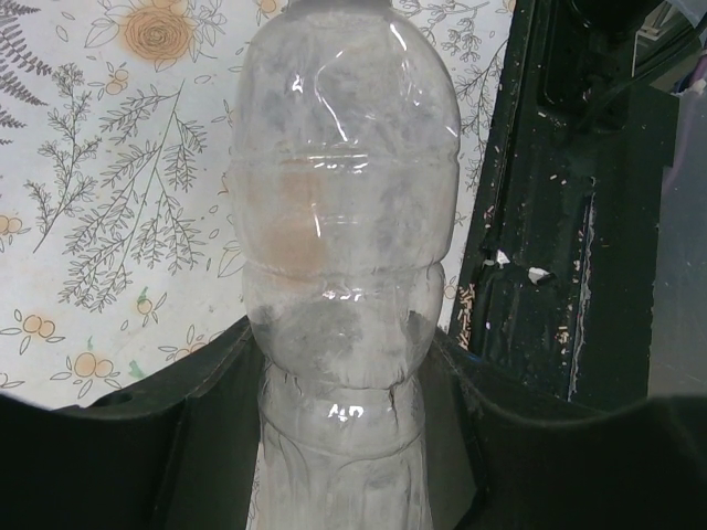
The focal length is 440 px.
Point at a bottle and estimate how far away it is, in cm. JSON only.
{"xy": [345, 171], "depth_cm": 9.0}
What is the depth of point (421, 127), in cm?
9.3
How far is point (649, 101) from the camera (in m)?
0.34
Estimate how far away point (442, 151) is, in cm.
9.5
